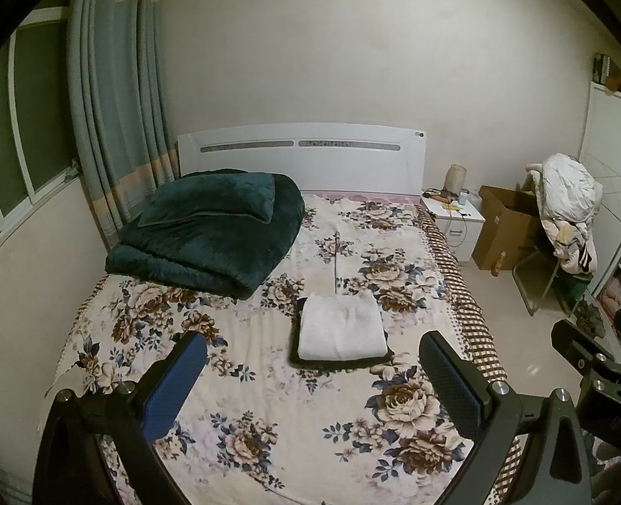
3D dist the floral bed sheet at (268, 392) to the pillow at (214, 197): 86.2 centimetres
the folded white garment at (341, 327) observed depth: 72.7 centimetres
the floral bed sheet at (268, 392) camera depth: 64.0 centimetres
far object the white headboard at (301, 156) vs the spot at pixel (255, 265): The white headboard at (301, 156)
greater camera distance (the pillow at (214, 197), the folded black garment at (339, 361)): The pillow
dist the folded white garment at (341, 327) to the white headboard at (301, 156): 131.7 centimetres
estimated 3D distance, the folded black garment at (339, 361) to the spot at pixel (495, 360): 56.9 centimetres
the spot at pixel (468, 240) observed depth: 166.0 centimetres
